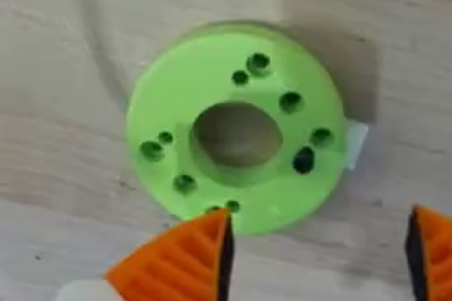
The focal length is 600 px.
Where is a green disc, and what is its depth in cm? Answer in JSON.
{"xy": [235, 67], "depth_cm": 22.5}
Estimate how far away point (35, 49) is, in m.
0.24
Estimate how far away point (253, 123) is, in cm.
25.5
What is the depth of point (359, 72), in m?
0.25
